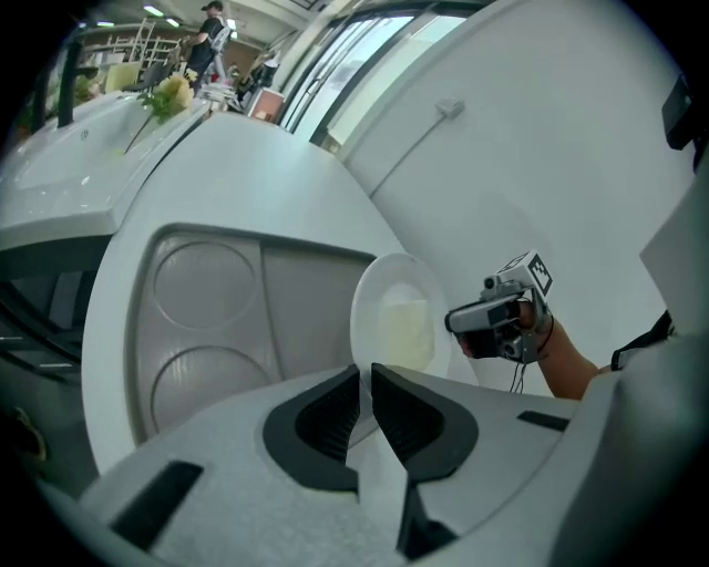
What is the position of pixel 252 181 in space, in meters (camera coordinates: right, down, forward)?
(-0.205, -0.195, 0.260)

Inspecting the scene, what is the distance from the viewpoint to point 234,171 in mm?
243

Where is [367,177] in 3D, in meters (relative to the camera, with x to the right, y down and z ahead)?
(0.044, -0.541, 0.779)

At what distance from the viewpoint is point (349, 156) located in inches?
32.50

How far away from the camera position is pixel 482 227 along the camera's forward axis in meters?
0.492

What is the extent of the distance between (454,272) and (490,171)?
40.3cm

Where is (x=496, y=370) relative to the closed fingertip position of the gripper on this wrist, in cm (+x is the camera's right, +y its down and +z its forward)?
(50.6, 27.6, 36.4)

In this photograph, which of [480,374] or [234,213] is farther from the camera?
[480,374]

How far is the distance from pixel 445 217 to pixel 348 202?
380 millimetres

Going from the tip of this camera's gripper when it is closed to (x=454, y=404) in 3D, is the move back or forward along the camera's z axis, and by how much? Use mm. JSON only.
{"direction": "back", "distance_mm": 55}

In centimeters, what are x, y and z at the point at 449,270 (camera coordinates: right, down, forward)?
(34.1, -4.4, 58.5)

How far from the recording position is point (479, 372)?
51.8cm

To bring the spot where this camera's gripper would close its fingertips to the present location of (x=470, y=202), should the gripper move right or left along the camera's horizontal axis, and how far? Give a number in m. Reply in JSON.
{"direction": "right", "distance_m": 0.396}

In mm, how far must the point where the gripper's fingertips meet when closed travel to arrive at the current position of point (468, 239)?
607

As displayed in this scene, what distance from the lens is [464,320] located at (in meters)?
0.178

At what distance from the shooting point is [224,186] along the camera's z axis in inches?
8.37

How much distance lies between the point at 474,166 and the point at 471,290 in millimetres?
464

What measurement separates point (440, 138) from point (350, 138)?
0.518 meters

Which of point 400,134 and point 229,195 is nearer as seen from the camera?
point 229,195

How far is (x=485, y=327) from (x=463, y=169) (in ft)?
2.065

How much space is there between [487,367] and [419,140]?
3.205 ft

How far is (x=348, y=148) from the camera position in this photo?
31.90 inches

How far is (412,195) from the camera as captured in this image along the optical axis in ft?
2.121

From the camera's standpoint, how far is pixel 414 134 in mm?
584

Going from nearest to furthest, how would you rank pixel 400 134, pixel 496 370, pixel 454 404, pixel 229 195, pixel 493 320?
pixel 454 404 < pixel 493 320 < pixel 229 195 < pixel 496 370 < pixel 400 134

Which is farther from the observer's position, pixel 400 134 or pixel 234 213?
pixel 400 134

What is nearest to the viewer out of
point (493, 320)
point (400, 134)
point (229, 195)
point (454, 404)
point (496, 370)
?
point (454, 404)
